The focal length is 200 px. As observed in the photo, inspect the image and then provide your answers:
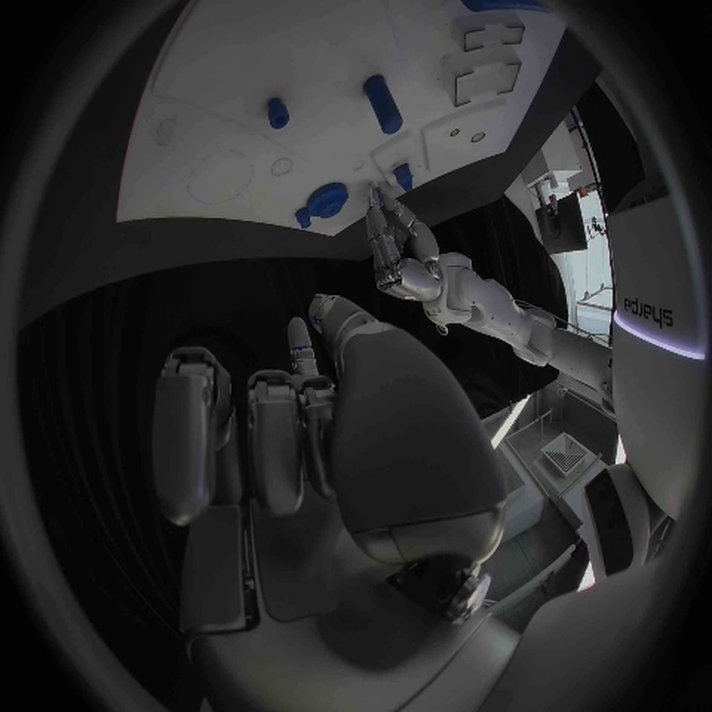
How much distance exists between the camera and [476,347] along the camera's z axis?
1.12 meters

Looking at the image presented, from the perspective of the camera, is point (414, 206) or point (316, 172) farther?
point (414, 206)

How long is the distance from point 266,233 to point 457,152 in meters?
0.31

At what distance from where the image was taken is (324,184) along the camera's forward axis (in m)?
0.22

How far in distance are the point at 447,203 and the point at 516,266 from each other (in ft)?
3.64

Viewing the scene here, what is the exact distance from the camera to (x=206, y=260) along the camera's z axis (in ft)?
0.79

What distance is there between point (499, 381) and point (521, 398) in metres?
0.39

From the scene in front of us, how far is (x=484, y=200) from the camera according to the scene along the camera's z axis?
52.1 centimetres

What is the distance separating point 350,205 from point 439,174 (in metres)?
0.17

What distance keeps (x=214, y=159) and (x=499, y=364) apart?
1.60m

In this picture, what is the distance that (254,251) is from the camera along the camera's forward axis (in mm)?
306

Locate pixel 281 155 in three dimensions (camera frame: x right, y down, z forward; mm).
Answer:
(-65, -149, 144)

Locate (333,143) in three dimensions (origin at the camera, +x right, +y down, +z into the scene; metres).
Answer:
(-0.017, -0.167, 0.155)

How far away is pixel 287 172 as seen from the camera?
171 millimetres

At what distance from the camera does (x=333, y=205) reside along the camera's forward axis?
0.808 feet

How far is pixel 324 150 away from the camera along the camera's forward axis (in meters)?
0.16

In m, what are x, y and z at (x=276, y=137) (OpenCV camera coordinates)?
(-0.061, -0.143, 0.120)

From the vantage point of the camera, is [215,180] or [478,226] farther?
[478,226]

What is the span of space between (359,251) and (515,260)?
4.089ft

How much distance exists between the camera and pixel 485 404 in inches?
49.46

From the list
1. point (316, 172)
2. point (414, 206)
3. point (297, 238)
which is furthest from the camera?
point (414, 206)

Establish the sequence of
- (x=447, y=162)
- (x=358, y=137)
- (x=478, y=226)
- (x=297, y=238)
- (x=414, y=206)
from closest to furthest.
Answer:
1. (x=358, y=137)
2. (x=447, y=162)
3. (x=297, y=238)
4. (x=414, y=206)
5. (x=478, y=226)

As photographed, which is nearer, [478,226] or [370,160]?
[370,160]
